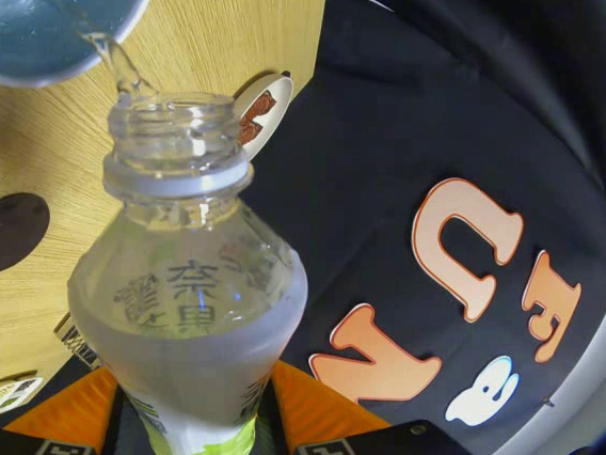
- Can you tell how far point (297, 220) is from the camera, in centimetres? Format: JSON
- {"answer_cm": 71.2}
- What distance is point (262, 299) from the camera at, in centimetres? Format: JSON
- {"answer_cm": 7.8}
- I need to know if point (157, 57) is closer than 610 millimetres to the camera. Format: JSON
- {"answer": true}
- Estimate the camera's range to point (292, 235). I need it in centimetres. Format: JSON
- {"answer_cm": 70.5}
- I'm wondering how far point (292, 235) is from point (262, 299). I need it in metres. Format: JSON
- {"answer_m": 0.627}
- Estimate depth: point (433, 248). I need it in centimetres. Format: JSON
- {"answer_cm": 74.4}
